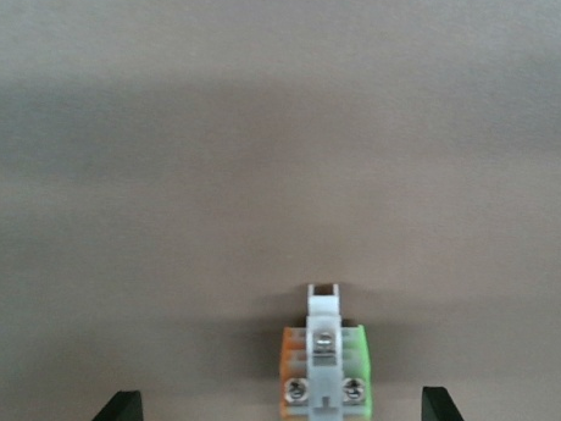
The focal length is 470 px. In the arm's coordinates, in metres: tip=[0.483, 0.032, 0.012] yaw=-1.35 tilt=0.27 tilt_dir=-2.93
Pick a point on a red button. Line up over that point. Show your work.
Red button: pixel (325, 404)
Spot straight below the gripper: (285, 399)
Error right in the picture: about 0.014 m
Error up in the picture: about 0.008 m
Picture right, in the arm's axes = (cos(yaw), sin(yaw)) = (cos(-1.35), sin(-1.35)) = (0.219, -0.976)
Picture up, in the arm's axes = (-sin(yaw), cos(yaw)) = (0.976, 0.219)
Move = error right * picture right + error up * picture up = 0.014 * (0.219, -0.976) + 0.008 * (0.976, 0.219) = (0.011, -0.012) m
Target = tip + move = (0.483, 0.032) + (0.011, -0.012) = (0.494, 0.020) m
Distance to move = sqrt(0.011^2 + (-0.012)^2) = 0.016 m
Lined up before moving (within 0.02 m)? 0.016 < 0.02, so yes
